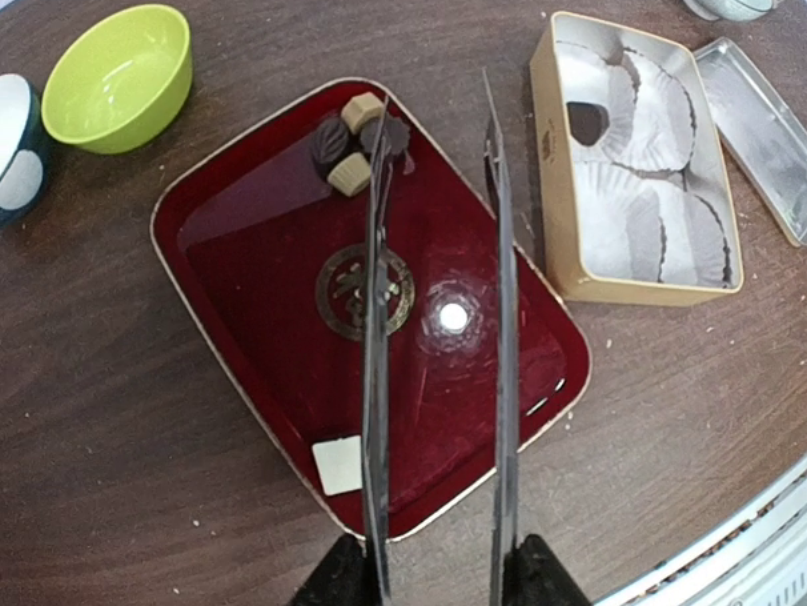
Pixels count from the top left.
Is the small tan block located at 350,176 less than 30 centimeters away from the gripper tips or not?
Yes

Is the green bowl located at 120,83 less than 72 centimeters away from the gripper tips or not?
Yes

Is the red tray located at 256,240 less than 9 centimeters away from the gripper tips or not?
No

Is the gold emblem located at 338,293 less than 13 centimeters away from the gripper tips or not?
No

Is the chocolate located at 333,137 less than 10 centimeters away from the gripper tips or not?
No

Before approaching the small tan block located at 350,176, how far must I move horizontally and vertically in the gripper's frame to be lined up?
Left: 5.0 centimeters, up: 6.3 centimeters

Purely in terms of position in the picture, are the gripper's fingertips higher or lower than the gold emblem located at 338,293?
Lower

